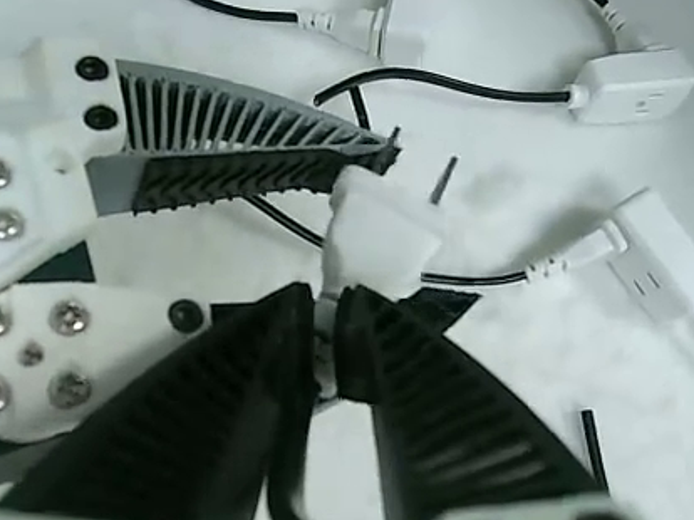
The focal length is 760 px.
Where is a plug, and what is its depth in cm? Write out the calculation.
Location: (636, 86)
Endpoints: (627, 52), (636, 122)
Apparent size = √((636 − 627)² + (122 − 52)²) = 71 px
True size ≈ 3.3 cm
Distance from the camera = focal length × true size / apparent size = 760 × 3.3 / 71 = 35.3 cm
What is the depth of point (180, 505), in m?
0.083
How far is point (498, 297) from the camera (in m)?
0.296
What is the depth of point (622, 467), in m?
0.275
